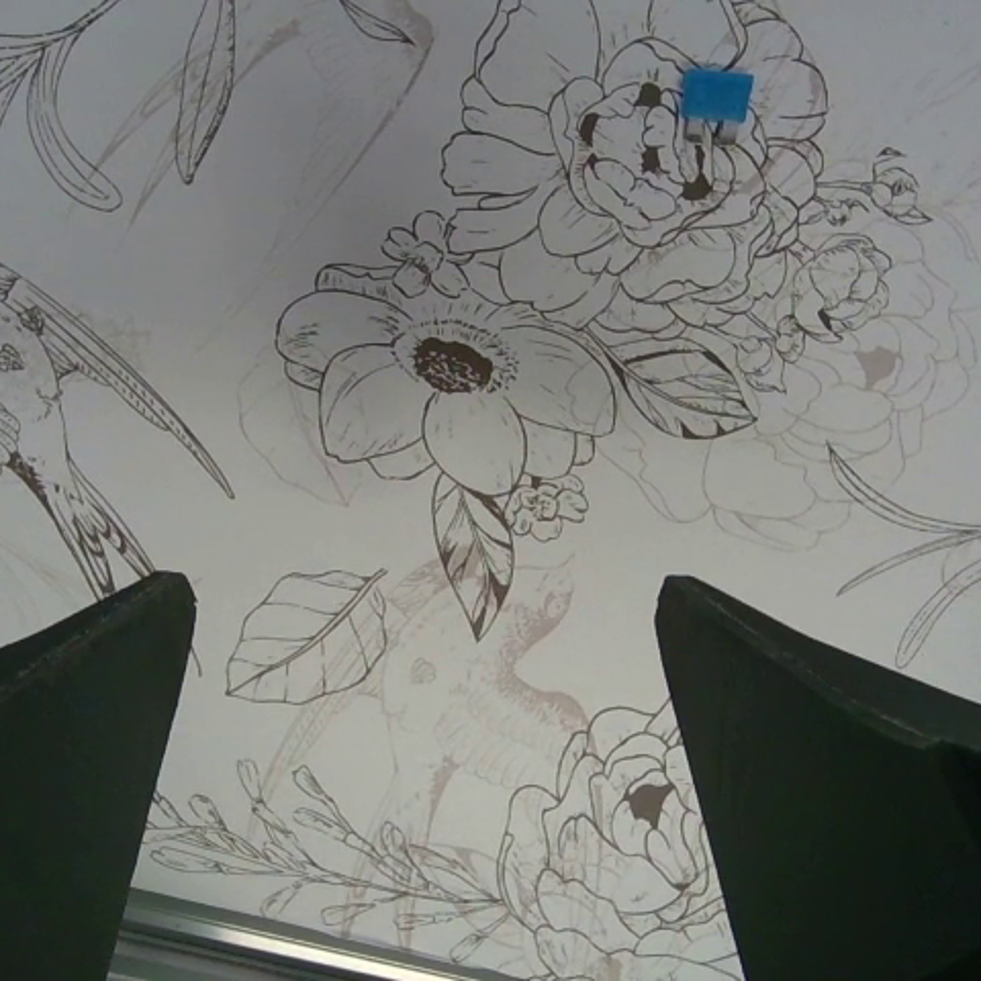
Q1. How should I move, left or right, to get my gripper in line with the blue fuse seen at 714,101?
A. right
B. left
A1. A.

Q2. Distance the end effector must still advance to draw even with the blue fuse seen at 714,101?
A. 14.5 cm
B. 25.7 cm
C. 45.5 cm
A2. A.

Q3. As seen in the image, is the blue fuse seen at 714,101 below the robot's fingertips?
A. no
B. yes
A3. A.

